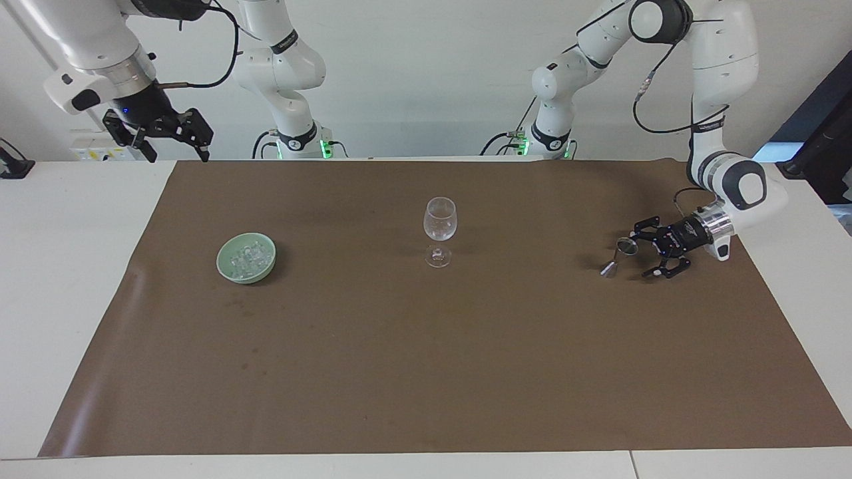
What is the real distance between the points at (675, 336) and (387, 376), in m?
0.656
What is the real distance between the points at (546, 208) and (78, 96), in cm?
100.5
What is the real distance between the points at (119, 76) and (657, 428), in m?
1.088
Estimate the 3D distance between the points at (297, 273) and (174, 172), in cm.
54.2
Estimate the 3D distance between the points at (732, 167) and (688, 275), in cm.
28.7
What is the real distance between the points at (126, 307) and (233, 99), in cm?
111.7
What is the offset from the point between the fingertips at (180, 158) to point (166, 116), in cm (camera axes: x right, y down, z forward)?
3.4, -4.5, -9.3
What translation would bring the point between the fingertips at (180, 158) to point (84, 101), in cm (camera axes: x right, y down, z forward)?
-0.9, -3.6, -19.2
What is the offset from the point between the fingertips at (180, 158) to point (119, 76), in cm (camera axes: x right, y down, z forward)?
3.1, -7.2, -18.5
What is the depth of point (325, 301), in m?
0.967
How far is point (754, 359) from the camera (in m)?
0.907
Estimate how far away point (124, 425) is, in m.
0.802
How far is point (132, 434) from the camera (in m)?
0.792
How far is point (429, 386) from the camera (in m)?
0.857
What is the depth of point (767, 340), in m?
0.937
